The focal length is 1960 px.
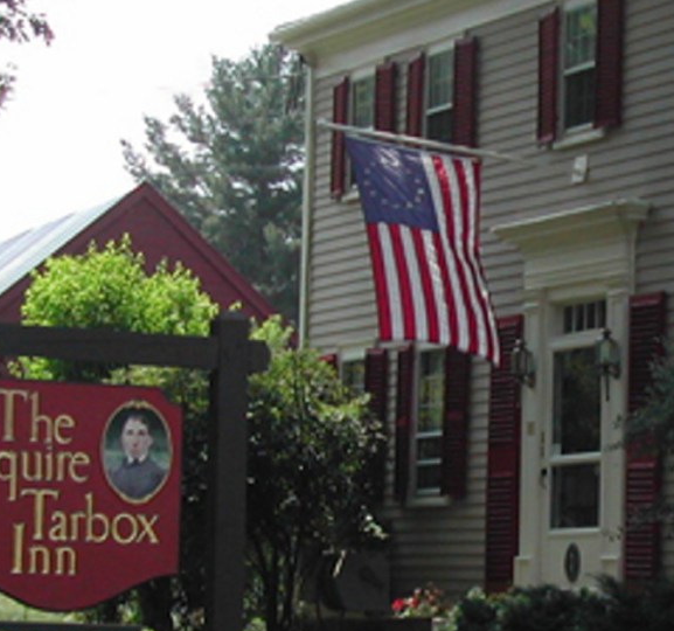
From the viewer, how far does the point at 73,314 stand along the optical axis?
2474cm

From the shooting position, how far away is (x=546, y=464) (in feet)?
56.2

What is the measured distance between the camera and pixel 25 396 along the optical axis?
7584 millimetres

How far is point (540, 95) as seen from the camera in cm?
1775

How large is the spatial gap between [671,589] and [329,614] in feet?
17.7

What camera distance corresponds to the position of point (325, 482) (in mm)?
17601

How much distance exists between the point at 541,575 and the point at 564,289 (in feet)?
8.22

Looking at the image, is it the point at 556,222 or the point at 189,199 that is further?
the point at 189,199

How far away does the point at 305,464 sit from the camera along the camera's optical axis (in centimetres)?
1741

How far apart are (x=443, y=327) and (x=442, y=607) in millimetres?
4377

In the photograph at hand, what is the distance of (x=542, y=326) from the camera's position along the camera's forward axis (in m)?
17.3

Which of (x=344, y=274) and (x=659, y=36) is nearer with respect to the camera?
(x=659, y=36)

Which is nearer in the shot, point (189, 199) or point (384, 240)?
point (384, 240)

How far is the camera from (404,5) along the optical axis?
19.4 metres

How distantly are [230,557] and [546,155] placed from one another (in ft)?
34.3

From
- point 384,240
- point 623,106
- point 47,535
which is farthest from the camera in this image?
point 623,106

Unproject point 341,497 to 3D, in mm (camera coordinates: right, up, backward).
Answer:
(42, -1657, -17875)

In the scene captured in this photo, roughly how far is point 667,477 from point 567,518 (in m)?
1.34

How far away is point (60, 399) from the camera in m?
7.62

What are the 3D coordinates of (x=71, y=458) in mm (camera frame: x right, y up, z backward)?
(-1022, -552, -7582)

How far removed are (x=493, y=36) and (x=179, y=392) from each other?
182 inches

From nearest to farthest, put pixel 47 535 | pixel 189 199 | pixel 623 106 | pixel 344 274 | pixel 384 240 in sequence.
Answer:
pixel 47 535 < pixel 384 240 < pixel 623 106 < pixel 344 274 < pixel 189 199

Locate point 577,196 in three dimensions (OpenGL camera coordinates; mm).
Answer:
(2117, 1043, -17251)
